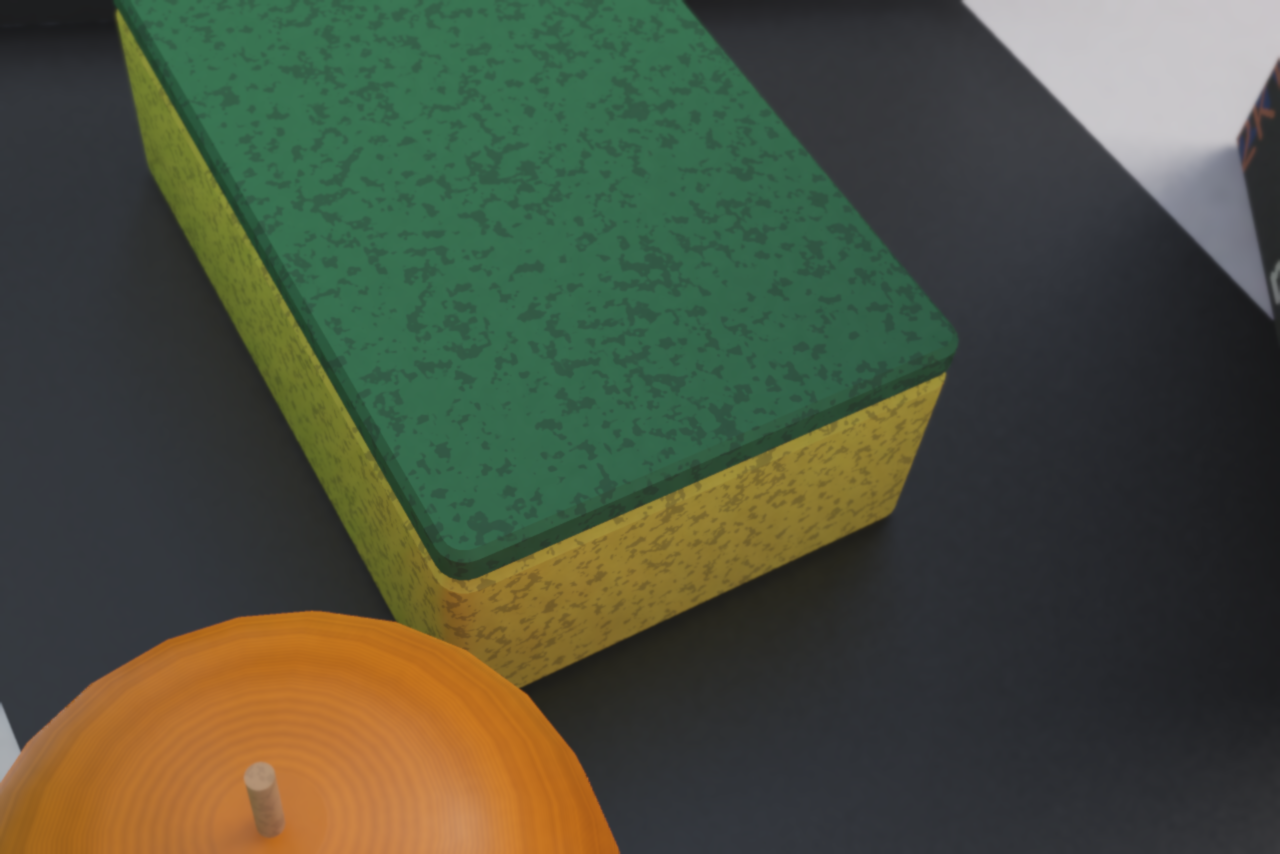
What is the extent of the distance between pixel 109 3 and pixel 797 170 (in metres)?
0.132

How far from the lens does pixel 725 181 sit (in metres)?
0.226

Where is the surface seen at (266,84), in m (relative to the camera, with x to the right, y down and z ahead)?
(-0.051, -0.047, 0.229)

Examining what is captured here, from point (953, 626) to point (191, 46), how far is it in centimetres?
13.4

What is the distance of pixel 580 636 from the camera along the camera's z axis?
0.722 ft

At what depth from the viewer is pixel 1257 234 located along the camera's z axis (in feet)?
0.935

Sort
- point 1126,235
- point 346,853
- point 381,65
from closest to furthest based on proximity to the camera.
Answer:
point 346,853, point 381,65, point 1126,235

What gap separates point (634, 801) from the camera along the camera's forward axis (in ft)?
0.711

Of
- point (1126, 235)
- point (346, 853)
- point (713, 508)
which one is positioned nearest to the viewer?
point (346, 853)

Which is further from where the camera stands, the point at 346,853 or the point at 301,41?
the point at 301,41

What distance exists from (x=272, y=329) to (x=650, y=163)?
5.6 centimetres

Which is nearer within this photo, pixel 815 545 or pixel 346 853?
pixel 346 853

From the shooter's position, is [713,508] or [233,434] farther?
[233,434]

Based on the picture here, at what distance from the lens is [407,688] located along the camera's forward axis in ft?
0.524

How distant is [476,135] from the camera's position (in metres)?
0.227

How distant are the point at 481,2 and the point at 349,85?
26mm

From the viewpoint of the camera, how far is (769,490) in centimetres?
21.6

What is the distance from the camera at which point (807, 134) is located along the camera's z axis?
29.1 centimetres

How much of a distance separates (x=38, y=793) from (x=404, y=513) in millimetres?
59

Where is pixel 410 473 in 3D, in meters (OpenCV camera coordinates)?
(-0.027, 0.005, 0.194)

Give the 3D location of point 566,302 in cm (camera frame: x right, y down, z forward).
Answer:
(-0.9, -1.6, 21.1)

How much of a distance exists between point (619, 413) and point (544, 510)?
1.7cm

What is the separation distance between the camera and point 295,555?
233 millimetres
